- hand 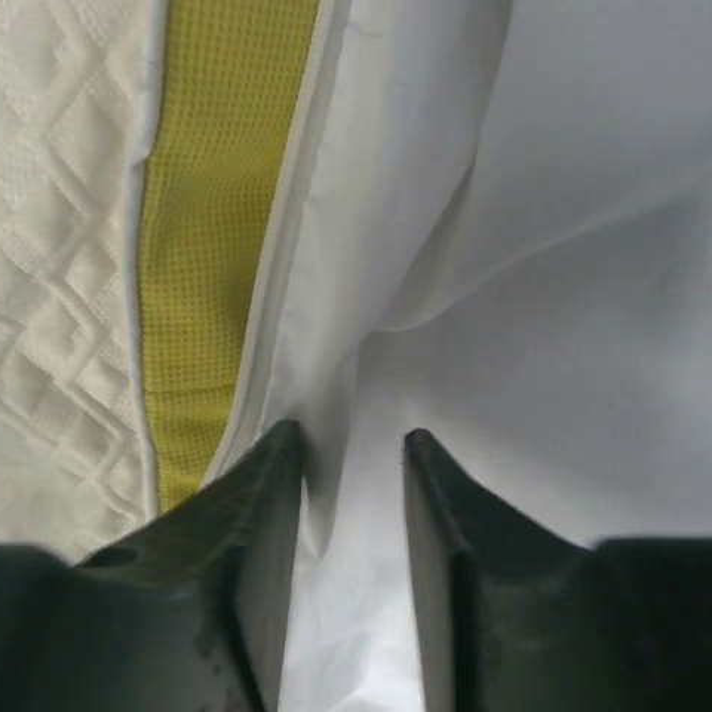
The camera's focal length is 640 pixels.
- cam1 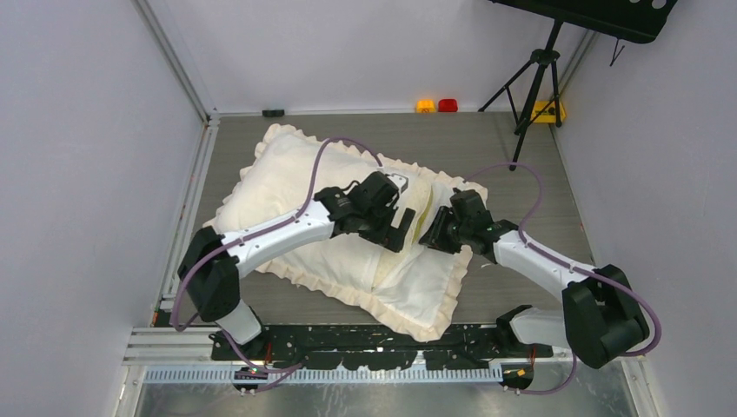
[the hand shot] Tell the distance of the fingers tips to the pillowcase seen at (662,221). It measures 8.0 cm.
